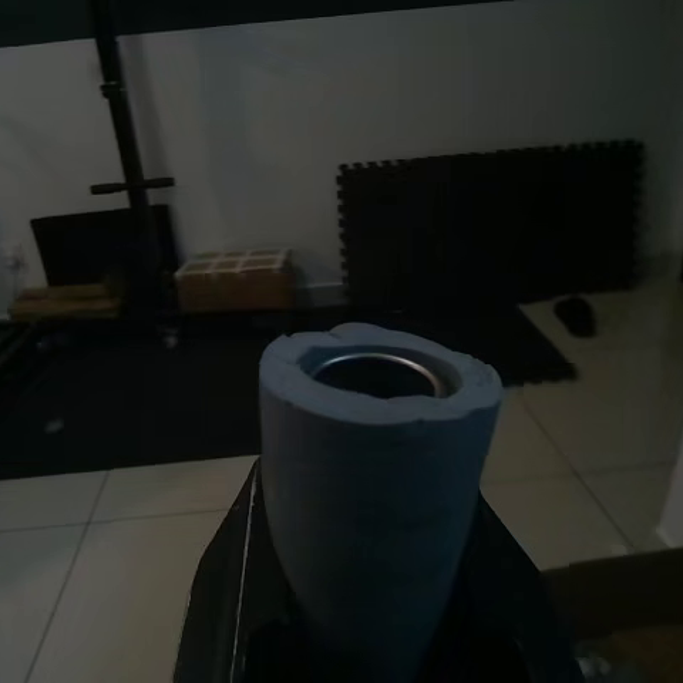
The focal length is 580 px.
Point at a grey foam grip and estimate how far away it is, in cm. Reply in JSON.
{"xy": [345, 504], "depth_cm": 6.0}
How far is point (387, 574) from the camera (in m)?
0.062
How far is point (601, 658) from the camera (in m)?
0.779
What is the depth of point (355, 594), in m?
0.063
